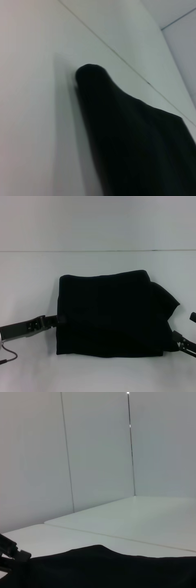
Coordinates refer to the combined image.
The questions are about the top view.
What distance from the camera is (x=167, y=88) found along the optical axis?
0.693 meters

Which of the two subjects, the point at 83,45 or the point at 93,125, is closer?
the point at 93,125

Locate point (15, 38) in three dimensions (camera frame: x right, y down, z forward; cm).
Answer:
(-7.3, -5.2, 22.3)

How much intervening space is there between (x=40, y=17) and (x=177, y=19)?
0.993 m

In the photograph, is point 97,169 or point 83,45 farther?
point 83,45

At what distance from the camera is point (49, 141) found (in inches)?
7.75

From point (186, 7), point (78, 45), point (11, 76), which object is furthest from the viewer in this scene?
point (186, 7)

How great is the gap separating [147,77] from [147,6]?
613 millimetres

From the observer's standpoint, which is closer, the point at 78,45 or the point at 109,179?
the point at 109,179

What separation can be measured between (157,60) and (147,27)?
17.0 cm

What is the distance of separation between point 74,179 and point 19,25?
0.491ft

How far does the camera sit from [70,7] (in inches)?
14.26

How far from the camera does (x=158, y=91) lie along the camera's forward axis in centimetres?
58.2

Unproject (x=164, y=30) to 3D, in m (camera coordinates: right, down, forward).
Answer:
(0.309, -0.313, 1.159)

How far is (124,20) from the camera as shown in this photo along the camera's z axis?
62.0 centimetres

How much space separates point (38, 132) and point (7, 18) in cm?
11.0

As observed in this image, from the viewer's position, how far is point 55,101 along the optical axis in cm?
23.0

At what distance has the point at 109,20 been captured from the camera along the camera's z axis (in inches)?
20.08

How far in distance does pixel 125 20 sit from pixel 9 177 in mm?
552

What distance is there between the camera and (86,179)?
21.2 centimetres

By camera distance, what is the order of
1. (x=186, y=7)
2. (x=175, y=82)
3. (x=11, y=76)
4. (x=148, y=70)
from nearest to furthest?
(x=11, y=76), (x=148, y=70), (x=175, y=82), (x=186, y=7)

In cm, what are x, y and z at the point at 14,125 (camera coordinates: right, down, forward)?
(-5.8, 1.9, 17.6)

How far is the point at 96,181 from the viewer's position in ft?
0.729
